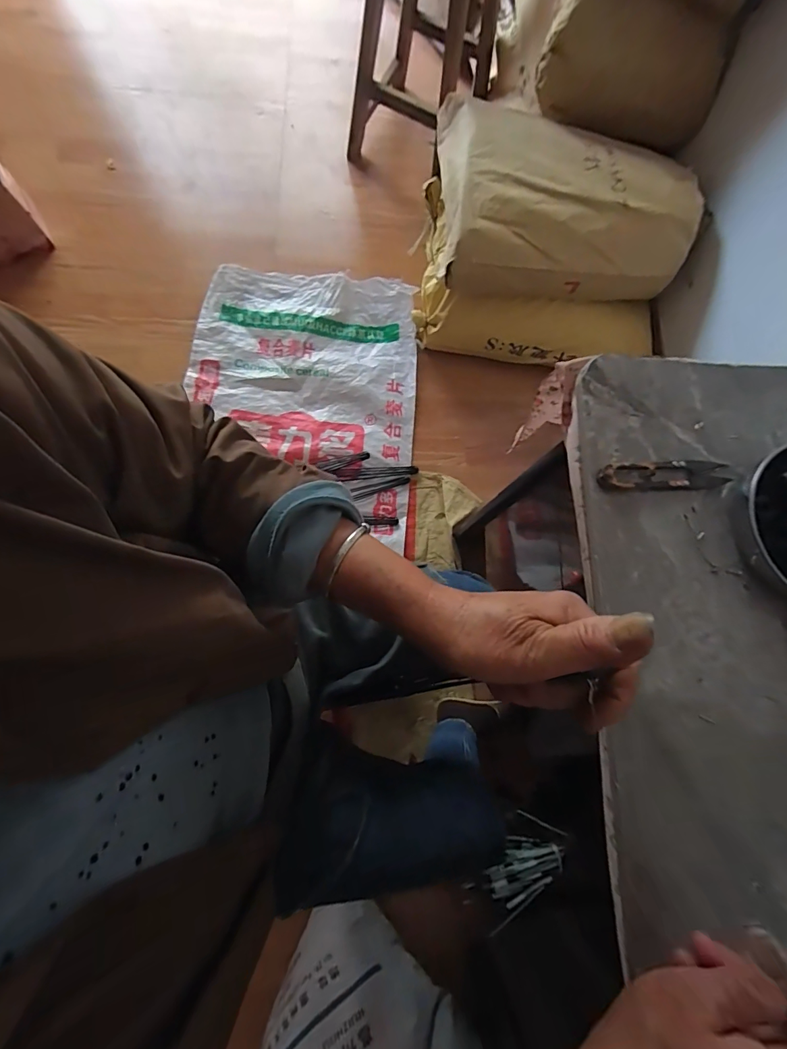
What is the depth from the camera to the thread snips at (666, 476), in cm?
35.6
